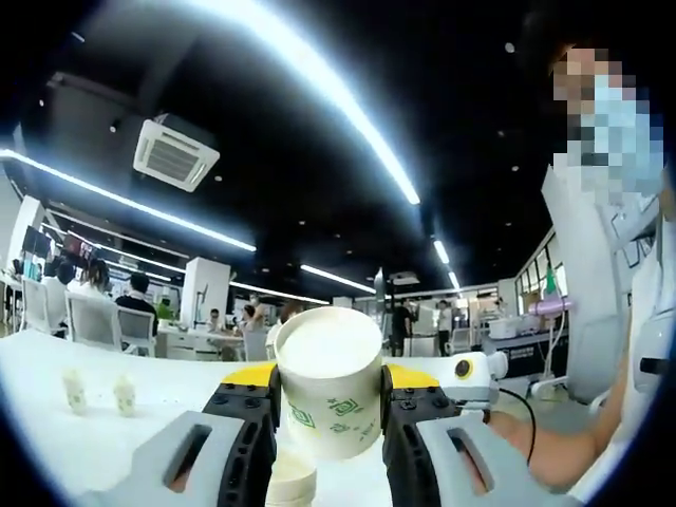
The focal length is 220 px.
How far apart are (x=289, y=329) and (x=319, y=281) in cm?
580.5

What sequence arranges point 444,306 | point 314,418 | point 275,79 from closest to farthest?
point 314,418 < point 275,79 < point 444,306

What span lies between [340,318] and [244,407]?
0.070 meters

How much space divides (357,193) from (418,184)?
0.838 m

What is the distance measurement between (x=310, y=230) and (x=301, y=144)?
189.6cm

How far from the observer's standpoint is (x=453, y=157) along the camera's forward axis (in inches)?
81.51

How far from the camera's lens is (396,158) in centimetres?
206.4

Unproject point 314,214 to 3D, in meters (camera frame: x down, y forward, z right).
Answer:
(-0.775, 3.459, -0.352)

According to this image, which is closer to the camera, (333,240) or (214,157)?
(214,157)

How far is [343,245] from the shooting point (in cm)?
438.4

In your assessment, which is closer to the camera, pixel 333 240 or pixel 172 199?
pixel 172 199

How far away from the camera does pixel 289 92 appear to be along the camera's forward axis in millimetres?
1539

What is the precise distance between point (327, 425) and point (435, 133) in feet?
7.968

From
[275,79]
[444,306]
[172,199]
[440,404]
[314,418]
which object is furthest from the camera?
[444,306]

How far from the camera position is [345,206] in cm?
322.3

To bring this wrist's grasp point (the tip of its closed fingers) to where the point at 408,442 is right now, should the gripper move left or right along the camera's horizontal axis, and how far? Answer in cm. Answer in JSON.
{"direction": "right", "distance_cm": 2.6}

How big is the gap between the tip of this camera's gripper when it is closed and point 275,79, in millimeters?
2146

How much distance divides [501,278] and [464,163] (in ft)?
16.321

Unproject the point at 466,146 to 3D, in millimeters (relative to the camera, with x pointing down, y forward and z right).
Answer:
(-1273, 1872, 1401)

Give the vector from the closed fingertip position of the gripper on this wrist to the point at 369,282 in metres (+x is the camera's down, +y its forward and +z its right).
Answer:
(0.430, 5.675, 0.853)

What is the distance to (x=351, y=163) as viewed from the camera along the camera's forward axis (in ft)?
7.894

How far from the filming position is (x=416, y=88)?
136.7cm

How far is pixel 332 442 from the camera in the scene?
0.095 meters

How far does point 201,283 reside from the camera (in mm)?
4905

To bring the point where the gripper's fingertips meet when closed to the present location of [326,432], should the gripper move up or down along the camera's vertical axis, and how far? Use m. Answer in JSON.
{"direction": "down", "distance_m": 0.038}

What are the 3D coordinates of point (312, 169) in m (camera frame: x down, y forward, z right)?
(-1.145, 2.532, -0.296)

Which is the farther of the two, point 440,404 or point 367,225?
point 367,225
